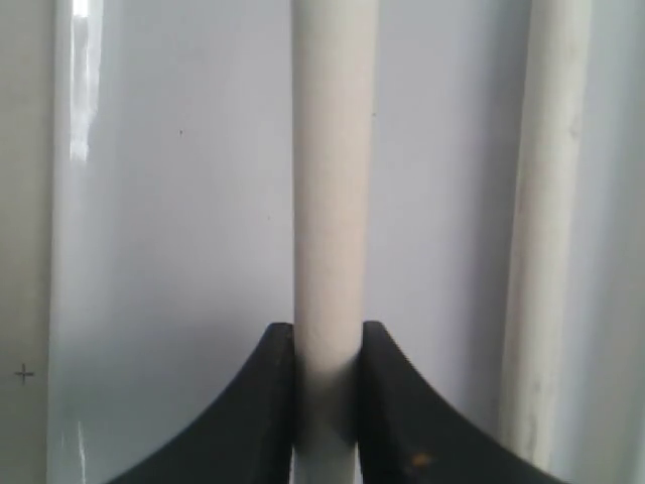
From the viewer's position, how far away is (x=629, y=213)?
0.424 feet

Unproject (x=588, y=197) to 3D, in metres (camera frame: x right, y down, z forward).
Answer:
(0.070, -0.007, 0.132)

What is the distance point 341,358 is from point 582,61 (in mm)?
97

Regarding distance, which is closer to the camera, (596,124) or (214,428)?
(214,428)

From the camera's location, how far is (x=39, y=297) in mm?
194

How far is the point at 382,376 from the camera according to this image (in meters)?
0.090

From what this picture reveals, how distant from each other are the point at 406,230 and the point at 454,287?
0.070 feet

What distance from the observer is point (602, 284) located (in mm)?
133

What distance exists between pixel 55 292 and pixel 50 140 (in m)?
0.056

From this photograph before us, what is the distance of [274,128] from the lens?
0.512ft

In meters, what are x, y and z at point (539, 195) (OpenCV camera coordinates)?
(0.058, -0.007, 0.134)

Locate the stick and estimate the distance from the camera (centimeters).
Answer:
[331,183], 8.4 centimeters

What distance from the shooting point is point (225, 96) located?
0.160m

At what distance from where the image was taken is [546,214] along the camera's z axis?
0.439ft

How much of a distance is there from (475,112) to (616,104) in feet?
0.112

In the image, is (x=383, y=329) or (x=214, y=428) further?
(x=383, y=329)

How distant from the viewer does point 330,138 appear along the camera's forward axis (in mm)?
82
